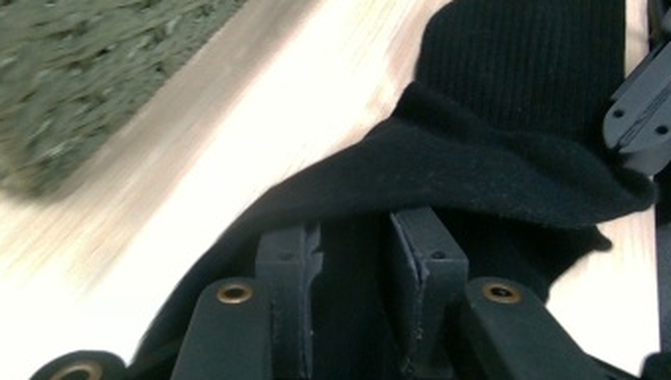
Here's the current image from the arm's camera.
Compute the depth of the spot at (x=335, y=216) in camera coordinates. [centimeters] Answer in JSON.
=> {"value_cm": 9.6}
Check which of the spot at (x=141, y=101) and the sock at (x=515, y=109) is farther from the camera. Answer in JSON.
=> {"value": "sock at (x=515, y=109)"}
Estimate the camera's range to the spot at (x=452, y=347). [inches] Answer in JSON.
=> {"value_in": 2.9}
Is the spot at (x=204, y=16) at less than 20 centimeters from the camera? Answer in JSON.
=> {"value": true}
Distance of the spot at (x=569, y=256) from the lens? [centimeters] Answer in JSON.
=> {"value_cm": 16.9}
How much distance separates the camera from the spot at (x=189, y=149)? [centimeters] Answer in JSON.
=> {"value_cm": 13.7}
